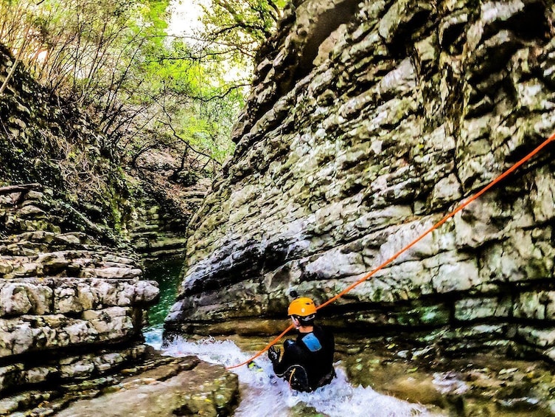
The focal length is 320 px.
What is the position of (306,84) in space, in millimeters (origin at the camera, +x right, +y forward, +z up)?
(820, 8865, 3429)

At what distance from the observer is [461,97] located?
459 cm

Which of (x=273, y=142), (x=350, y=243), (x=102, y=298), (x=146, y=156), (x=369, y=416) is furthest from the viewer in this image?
(x=146, y=156)

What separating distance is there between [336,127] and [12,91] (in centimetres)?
1096

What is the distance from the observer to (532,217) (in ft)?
12.0

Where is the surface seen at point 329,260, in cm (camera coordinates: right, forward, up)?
(99, 606, -99)

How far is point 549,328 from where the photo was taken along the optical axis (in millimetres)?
3438

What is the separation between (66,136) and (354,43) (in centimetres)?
1224

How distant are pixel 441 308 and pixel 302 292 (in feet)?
8.54

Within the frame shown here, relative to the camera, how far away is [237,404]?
17.1 ft

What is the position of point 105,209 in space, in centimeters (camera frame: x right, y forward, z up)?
(-720, 1349, -6)

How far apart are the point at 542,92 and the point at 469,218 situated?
1.64 metres

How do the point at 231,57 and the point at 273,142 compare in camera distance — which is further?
the point at 231,57

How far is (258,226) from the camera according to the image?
859 cm

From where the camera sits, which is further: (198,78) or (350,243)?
(198,78)

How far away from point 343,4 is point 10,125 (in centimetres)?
1068

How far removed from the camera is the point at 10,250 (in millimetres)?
7252

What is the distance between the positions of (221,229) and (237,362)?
14.9ft

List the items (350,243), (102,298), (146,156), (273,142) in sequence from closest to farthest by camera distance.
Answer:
(350,243) → (102,298) → (273,142) → (146,156)

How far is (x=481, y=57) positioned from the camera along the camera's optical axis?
13.5ft

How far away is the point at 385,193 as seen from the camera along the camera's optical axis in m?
5.57

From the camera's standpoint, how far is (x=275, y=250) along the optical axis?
24.5 feet

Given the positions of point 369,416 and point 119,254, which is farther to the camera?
point 119,254
